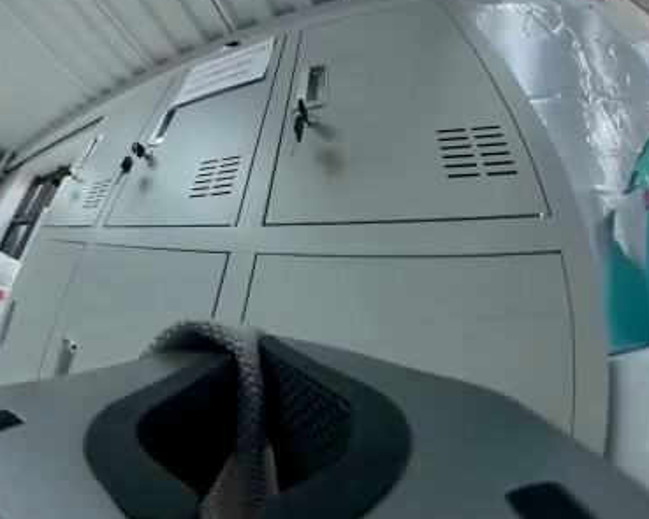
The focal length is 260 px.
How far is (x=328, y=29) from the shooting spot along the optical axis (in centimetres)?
38.1

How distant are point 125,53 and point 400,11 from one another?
6.662 ft

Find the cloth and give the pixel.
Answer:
(250,453)

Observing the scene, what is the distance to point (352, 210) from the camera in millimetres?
246

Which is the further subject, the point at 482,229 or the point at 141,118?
the point at 141,118

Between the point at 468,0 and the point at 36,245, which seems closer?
the point at 36,245

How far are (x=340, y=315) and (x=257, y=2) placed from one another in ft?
5.611

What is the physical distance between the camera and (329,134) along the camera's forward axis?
0.286m

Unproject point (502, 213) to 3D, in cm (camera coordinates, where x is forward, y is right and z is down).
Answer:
(21.4, 15.2, -3.3)

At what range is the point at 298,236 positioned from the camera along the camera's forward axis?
248mm

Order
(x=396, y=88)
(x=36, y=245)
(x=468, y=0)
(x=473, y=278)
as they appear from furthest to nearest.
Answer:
(x=468, y=0) → (x=36, y=245) → (x=396, y=88) → (x=473, y=278)

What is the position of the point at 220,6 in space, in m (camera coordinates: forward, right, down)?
(1.012, -0.529, -1.435)

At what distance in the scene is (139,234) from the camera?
0.299 m

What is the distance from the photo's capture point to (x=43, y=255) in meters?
0.351

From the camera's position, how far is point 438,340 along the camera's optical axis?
194 millimetres

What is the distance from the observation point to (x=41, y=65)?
3.484 ft

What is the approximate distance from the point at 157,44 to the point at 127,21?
0.264 metres

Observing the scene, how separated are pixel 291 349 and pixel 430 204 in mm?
185
